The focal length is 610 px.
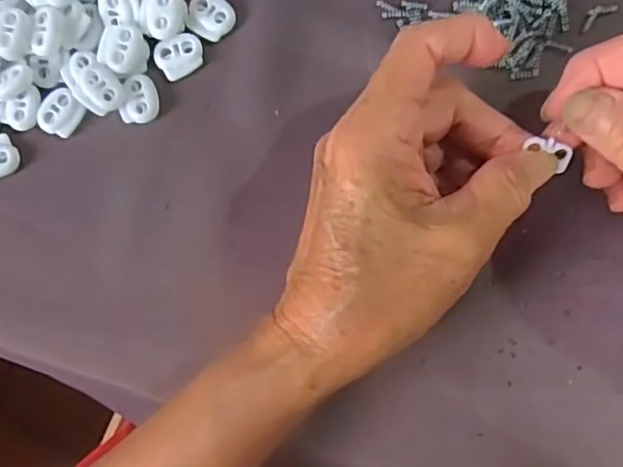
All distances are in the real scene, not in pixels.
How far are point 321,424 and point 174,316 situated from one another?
3.21 inches

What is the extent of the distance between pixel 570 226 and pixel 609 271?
0.025 metres

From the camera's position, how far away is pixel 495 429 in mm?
260

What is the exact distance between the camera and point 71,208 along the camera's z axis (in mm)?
281

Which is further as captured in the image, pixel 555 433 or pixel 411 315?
pixel 555 433

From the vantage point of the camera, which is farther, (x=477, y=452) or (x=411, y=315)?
(x=477, y=452)

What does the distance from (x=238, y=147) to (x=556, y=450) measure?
0.190m

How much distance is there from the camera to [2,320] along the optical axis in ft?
0.932

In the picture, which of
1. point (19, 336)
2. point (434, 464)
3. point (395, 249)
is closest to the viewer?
point (395, 249)

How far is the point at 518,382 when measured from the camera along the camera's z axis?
10.33 inches

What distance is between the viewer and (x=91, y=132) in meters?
0.279

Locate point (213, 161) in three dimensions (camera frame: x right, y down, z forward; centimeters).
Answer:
(-4.4, -3.3, 27.3)

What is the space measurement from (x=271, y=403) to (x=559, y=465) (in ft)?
0.444

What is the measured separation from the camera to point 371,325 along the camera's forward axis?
0.202 m

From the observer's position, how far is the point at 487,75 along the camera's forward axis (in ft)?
0.894

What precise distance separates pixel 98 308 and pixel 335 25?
170 millimetres

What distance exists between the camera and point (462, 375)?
0.856ft

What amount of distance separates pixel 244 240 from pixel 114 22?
0.383ft

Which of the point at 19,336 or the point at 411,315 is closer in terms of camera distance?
the point at 411,315

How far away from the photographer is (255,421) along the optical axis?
0.212m

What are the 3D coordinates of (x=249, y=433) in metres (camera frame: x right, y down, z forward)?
(-0.022, 0.071, 0.212)

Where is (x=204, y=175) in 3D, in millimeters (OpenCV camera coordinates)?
(-48, -26, 273)

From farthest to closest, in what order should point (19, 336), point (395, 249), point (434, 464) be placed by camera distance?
point (19, 336) > point (434, 464) > point (395, 249)
